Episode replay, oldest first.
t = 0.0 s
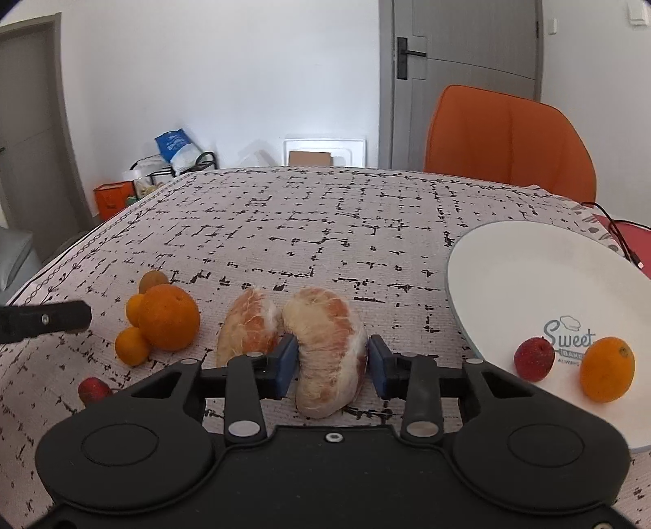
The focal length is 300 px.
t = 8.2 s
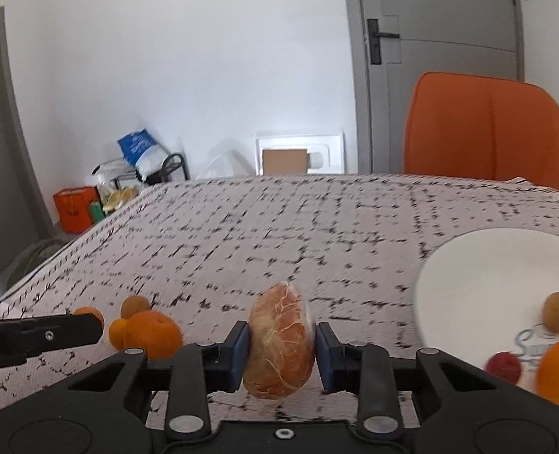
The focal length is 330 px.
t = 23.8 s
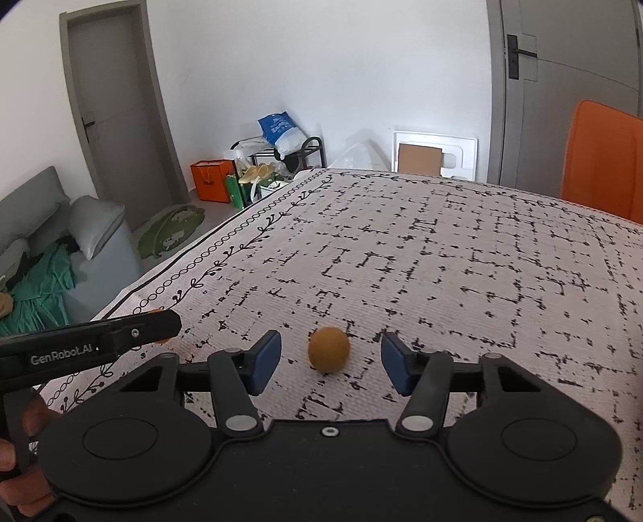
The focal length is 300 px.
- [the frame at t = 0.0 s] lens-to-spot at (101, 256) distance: 259 mm.
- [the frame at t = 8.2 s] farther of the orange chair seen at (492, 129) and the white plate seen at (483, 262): The orange chair.
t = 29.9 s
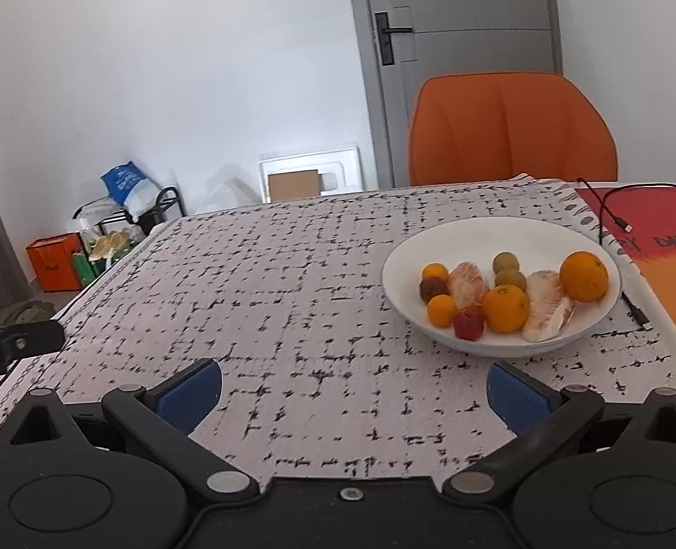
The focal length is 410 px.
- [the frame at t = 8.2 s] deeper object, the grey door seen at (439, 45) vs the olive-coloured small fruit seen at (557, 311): The grey door.
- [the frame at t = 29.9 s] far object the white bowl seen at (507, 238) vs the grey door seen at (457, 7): The grey door.
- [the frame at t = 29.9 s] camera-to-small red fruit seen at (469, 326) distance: 300 mm.
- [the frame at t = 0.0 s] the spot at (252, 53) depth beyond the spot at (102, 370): 1197 mm.
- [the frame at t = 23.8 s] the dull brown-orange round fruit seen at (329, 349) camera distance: 171 mm.
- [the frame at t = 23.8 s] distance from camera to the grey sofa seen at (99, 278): 1179 mm.
